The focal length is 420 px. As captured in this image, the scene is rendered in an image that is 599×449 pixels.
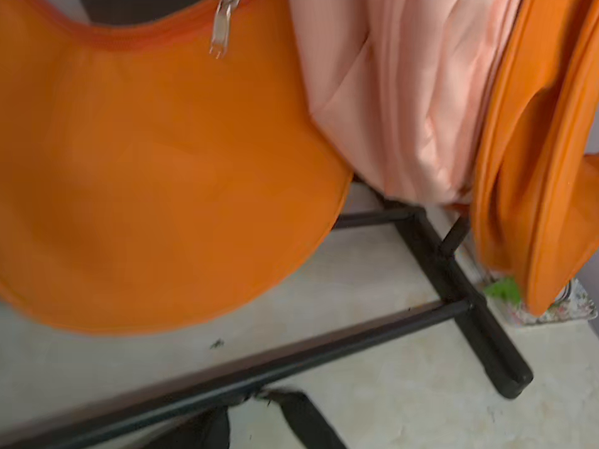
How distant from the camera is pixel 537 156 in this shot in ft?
0.598

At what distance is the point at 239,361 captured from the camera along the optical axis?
0.419 meters

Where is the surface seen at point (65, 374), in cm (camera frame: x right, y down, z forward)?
(-17.1, 11.1, 38.1)

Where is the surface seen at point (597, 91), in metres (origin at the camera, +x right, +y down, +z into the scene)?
(0.135, -0.058, 0.168)

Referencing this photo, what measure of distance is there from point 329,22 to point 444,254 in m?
0.412

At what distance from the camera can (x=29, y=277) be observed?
8.17 inches

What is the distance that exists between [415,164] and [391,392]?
309 millimetres

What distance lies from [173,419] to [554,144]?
1.117ft

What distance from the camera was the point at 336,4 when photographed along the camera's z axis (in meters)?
0.191

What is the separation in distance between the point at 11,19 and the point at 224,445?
0.922 feet

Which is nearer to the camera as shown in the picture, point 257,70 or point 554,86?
point 554,86

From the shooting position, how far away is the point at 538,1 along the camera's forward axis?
0.533ft

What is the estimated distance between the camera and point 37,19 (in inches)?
8.80

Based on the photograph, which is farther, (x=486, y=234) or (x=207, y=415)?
(x=207, y=415)

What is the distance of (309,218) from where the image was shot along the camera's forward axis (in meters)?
0.288

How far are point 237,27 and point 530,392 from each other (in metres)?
0.492

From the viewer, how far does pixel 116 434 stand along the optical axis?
0.339m

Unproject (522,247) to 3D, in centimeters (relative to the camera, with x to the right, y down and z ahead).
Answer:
(11.7, 1.1, 20.1)

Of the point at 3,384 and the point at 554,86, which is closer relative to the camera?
the point at 554,86

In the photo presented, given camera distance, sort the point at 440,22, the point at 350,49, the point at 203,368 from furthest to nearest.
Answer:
the point at 203,368, the point at 350,49, the point at 440,22

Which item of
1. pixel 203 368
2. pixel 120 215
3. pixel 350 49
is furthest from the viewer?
pixel 203 368

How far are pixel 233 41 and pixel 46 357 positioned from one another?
278mm

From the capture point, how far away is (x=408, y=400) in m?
0.425
